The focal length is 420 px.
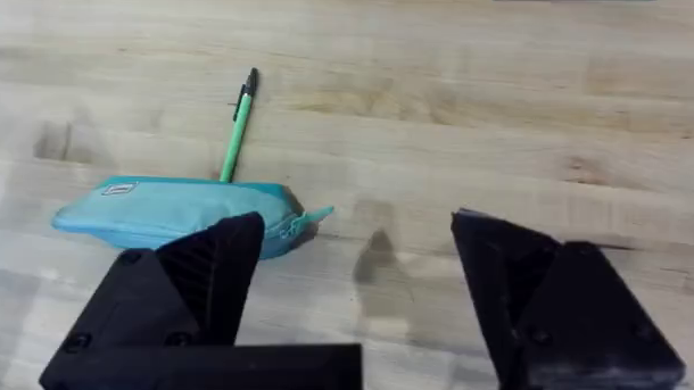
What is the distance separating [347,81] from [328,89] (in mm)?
23

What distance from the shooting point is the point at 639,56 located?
408 mm

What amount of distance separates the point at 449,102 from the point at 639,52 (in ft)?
0.631

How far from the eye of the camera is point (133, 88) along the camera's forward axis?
19.91 inches

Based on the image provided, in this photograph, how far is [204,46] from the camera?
0.497 m

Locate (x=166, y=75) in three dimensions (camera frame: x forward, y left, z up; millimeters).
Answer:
(500, 215, 143)

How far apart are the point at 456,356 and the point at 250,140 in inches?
12.25

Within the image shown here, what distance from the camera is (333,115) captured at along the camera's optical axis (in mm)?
455

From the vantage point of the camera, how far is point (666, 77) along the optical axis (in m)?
0.401

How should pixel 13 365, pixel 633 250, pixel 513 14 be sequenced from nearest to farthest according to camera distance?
1. pixel 633 250
2. pixel 513 14
3. pixel 13 365

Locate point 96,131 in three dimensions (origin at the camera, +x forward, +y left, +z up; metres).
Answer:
(0.505, 0.301, 0.077)

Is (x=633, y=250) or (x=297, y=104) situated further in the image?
(x=297, y=104)

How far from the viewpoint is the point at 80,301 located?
0.475 meters

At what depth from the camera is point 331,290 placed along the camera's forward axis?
16.83 inches

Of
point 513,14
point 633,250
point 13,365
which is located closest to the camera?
point 633,250

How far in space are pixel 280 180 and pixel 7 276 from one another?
1.136 ft

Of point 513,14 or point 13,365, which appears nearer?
point 513,14

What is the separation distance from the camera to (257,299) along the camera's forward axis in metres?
0.440

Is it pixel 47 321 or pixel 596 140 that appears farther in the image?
pixel 47 321

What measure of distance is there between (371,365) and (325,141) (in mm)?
235

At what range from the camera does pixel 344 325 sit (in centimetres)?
42.0

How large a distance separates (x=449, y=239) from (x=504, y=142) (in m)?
0.113

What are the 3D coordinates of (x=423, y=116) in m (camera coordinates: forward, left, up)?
(0.437, -0.081, 0.083)
